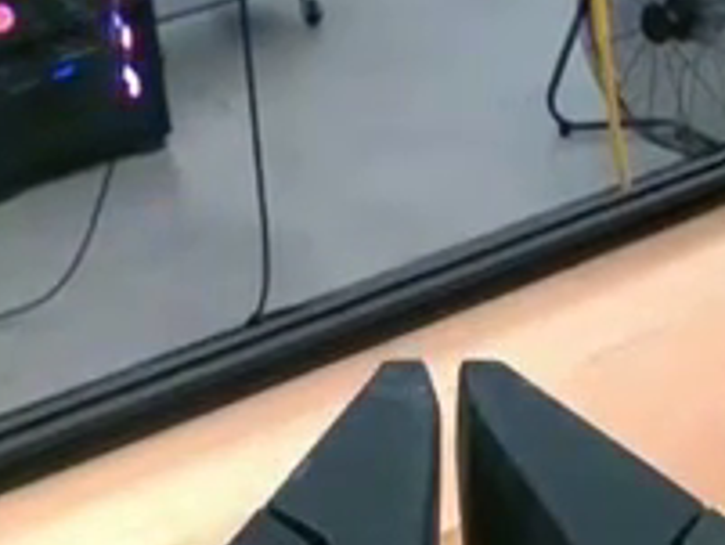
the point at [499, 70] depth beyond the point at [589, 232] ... 2.49 meters
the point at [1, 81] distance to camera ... 2.56 meters
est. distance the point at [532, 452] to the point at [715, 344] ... 0.46 meters
